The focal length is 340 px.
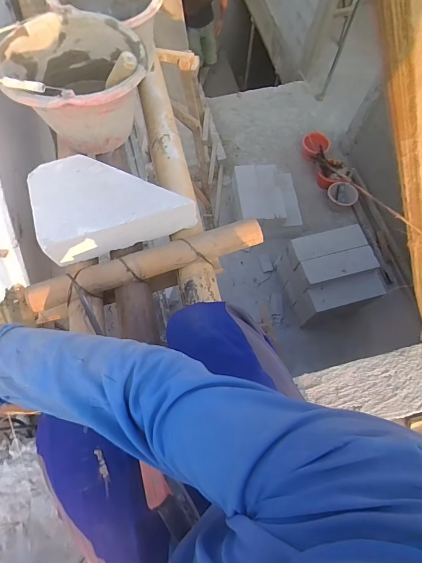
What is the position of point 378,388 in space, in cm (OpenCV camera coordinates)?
(37.0, 23.7, 74.6)

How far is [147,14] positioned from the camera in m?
0.77

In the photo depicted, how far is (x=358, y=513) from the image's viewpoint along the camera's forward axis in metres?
0.16

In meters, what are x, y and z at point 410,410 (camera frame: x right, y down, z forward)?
(0.432, 0.280, 0.731)

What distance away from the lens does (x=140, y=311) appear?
0.70 meters

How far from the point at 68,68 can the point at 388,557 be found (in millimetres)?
1013

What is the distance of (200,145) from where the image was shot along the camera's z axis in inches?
89.88

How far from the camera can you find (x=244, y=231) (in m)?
0.74

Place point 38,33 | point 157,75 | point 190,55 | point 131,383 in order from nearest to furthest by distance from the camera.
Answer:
point 131,383
point 38,33
point 157,75
point 190,55

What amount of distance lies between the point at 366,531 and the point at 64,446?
459 millimetres

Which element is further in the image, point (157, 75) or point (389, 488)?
point (157, 75)

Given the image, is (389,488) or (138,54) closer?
(389,488)

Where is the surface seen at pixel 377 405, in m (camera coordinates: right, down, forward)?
(0.365, 0.270, 0.737)

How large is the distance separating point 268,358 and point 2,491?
1.874 feet

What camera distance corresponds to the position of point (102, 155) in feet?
2.77

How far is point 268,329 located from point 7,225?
1.13m

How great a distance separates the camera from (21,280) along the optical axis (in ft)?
2.57

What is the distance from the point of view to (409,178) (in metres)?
0.19

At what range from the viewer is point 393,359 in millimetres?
764

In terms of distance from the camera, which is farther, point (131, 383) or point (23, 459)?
point (23, 459)

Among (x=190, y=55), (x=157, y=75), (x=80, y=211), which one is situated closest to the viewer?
(x=80, y=211)

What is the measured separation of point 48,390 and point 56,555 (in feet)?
1.92

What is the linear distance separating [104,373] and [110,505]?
0.27 metres
